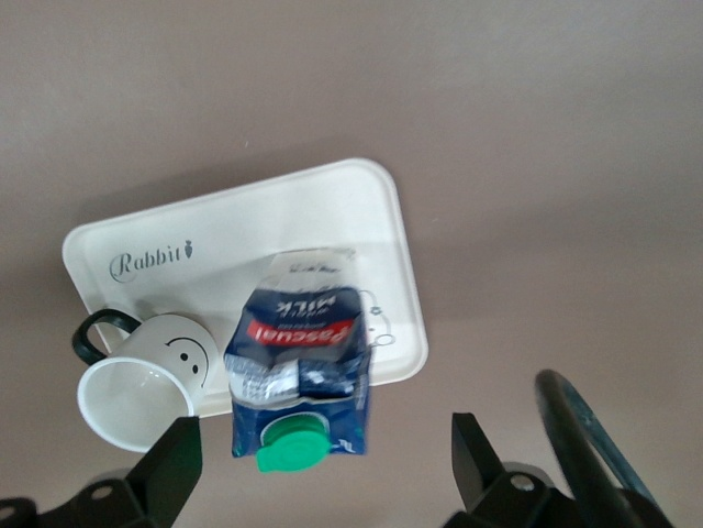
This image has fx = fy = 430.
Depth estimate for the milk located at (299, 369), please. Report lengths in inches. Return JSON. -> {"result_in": 8.6}
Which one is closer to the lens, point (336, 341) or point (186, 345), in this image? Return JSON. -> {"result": "point (336, 341)"}
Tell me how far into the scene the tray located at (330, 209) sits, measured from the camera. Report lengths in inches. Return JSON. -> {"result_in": 14.4}
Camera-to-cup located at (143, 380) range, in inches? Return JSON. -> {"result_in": 15.3}
